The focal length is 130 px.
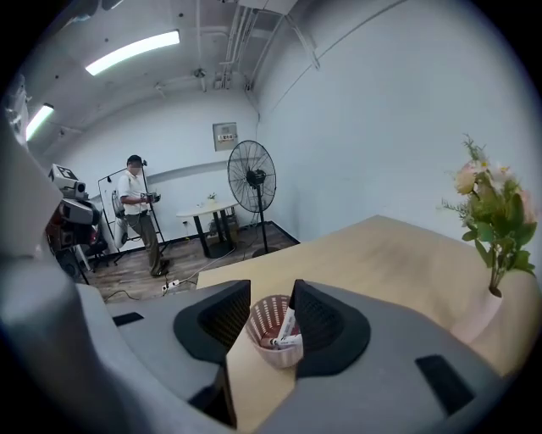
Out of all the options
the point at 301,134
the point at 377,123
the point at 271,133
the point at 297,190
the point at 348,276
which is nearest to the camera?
the point at 348,276

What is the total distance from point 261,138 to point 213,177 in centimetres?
123.3

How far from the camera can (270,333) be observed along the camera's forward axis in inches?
7.46

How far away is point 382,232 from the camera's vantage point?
475 millimetres

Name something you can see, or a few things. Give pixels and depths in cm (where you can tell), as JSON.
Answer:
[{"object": "white marker", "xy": [288, 321], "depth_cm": 14.4}, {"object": "pink mesh holder", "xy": [273, 340]}]

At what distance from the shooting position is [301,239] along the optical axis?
1773 mm

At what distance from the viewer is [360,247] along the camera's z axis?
1.340 feet

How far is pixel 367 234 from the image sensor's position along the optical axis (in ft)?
1.598

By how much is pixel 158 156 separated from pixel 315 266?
3018mm

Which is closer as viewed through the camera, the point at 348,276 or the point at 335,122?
the point at 348,276

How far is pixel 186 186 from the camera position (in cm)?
222.8

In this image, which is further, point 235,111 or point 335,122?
point 235,111

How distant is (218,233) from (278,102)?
92.34 inches

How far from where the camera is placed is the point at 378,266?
30.3 centimetres

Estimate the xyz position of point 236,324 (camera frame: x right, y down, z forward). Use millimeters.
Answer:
(-26, 79, 77)

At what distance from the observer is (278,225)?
2504 mm

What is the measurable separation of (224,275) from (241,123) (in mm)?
2843

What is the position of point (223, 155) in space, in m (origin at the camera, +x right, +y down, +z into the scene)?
(-0.937, -1.217, 2.298)
